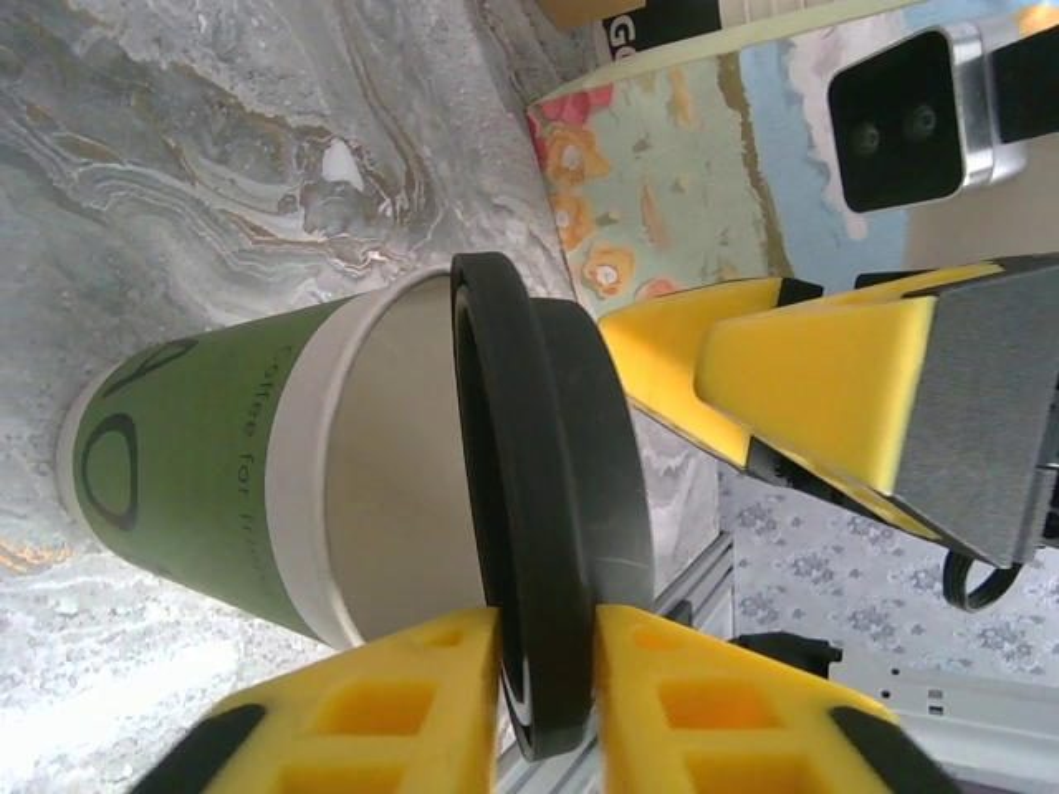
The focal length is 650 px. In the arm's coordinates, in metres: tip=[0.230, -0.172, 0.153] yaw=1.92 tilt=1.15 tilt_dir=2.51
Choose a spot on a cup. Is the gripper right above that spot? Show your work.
Cup: pixel (270, 462)
Going straight down, the gripper lands at: (266, 597)
Gap right in the image ≈ -0.013 m
Gap up in the image ≈ 0.026 m
Image right, in the arm's axes = (cos(yaw), sin(yaw)) = (cos(1.92), sin(1.92)) = (-0.342, 0.940)
Image up, in the arm's axes = (-sin(yaw), cos(yaw)) = (-0.940, -0.342)
Move = gap right × image right + gap up × image up = -0.013 × (-0.342, 0.940) + 0.026 × (-0.940, -0.342) = (-0.020, -0.021) m
Goal = tip + move = (0.230, -0.172) + (-0.020, -0.021) = (0.210, -0.193) m
Length of the move = √((-0.020)² + (-0.021)²) = 0.029 m
Lined up (within 0.02 m)? 0.029 ≥ 0.02, so no
